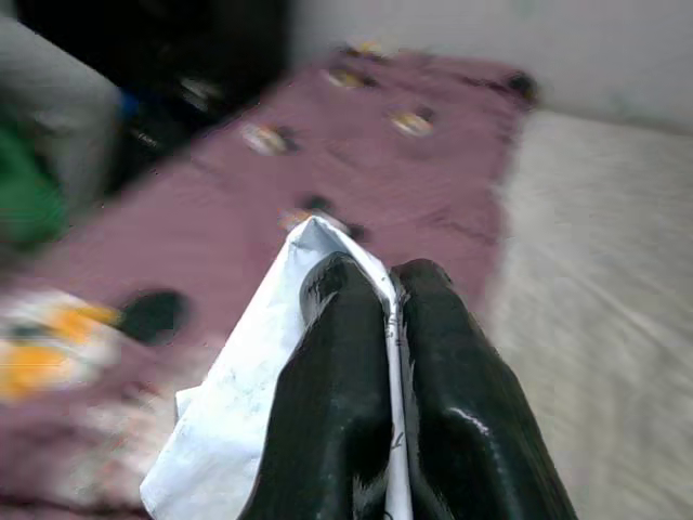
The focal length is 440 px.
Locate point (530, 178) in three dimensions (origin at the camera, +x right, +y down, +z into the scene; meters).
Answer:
(0.369, -0.156, 0.883)

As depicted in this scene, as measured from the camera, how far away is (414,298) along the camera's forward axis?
7.6 cm

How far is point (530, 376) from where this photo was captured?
0.509 meters

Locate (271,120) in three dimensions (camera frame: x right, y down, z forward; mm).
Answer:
(-165, -298, 973)

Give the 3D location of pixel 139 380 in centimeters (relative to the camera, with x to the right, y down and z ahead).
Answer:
(-20.2, 12.2, 43.0)

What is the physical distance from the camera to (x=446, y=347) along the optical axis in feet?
0.209

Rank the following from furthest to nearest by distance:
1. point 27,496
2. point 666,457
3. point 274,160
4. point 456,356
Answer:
point 274,160, point 666,457, point 27,496, point 456,356

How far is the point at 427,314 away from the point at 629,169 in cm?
106.0

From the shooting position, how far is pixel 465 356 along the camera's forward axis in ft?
0.205

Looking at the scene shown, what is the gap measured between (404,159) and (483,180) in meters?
0.156

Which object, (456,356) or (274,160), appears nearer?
(456,356)

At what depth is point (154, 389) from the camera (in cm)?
41.4

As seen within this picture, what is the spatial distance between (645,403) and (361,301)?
0.555 m

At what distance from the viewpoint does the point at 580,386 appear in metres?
0.503

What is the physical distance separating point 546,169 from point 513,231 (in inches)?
10.05

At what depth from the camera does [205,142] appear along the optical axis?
2.968 ft

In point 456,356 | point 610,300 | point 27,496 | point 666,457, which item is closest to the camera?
point 456,356

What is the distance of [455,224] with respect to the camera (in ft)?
2.312

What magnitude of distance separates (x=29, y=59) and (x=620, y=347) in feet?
3.960

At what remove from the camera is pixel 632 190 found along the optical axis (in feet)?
2.862

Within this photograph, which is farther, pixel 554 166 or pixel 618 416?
pixel 554 166

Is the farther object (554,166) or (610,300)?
(554,166)

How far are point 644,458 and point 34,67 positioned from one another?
1.235 metres
